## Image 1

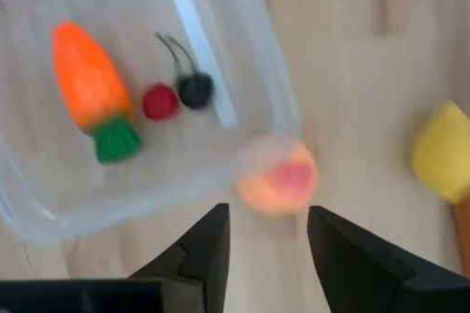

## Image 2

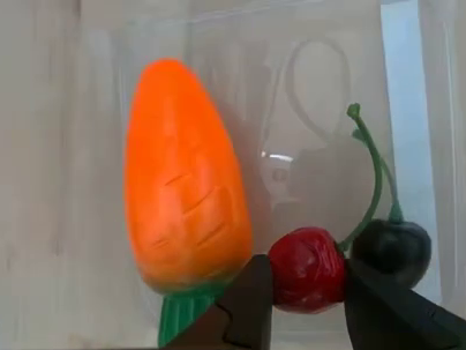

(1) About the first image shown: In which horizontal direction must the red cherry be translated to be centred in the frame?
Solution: Right
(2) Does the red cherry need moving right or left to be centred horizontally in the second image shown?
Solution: Left
